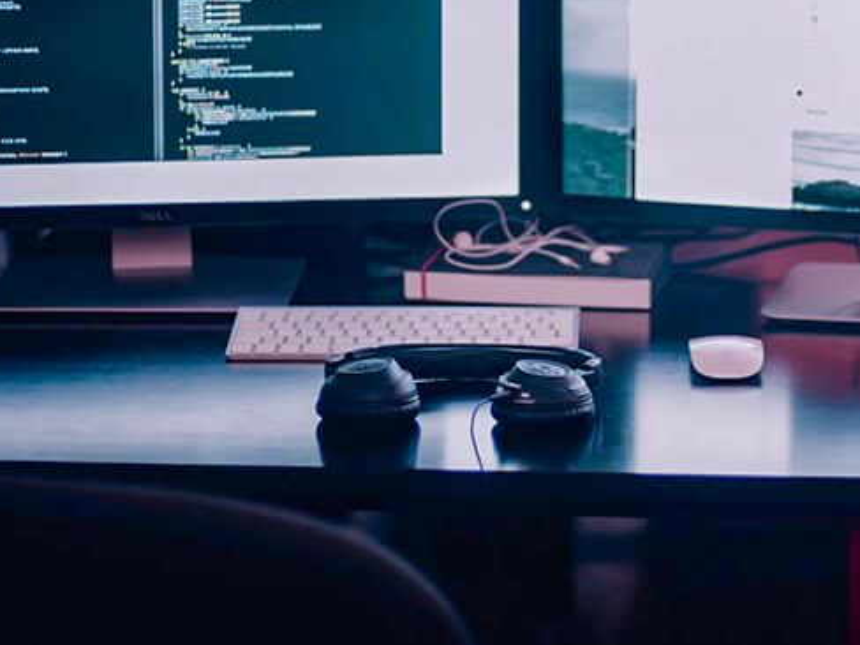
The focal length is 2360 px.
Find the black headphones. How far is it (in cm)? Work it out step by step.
Location: (457, 369)
Edge pixels: (323, 386), (598, 379)
Size in pixels = sqrt((598 - 323)^2 + (386 - 379)^2) = 275 px
Real size: about 19.4 cm
Depth = focal length * real size / size in pixels = 2360 * 19.4 / 275 = 166.5 cm
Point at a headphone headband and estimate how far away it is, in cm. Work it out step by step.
Location: (469, 362)
Edge pixels: (325, 362), (600, 362)
Size in pixels = 600 - 325 = 275 px
Real size: about 20.3 cm
Depth = focal length * real size / size in pixels = 2360 * 20.3 / 275 = 174.2 cm
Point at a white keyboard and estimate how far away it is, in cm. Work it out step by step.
Location: (392, 330)
Edge pixels: (233, 333), (578, 323)
Size in pixels = sqrt((578 - 233)^2 + (333 - 323)^2) = 345 px
Real size: about 26.7 cm
Depth = focal length * real size / size in pixels = 2360 * 26.7 / 345 = 182.6 cm
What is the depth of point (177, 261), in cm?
200.8
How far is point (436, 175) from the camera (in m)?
1.950
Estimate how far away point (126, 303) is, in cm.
191.3
